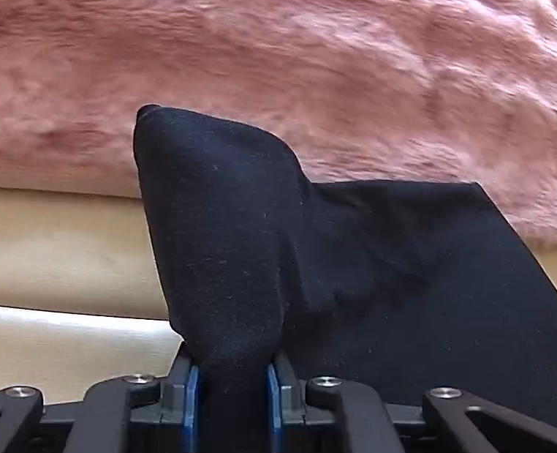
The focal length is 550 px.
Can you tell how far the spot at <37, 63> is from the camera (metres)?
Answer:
0.255 metres
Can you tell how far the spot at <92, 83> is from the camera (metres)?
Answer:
0.268 metres
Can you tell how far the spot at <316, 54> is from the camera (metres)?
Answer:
0.318 metres
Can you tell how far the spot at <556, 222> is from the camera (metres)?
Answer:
0.377 metres
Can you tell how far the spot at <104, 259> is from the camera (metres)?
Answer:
0.254 metres
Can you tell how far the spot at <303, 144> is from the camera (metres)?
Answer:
0.303 metres
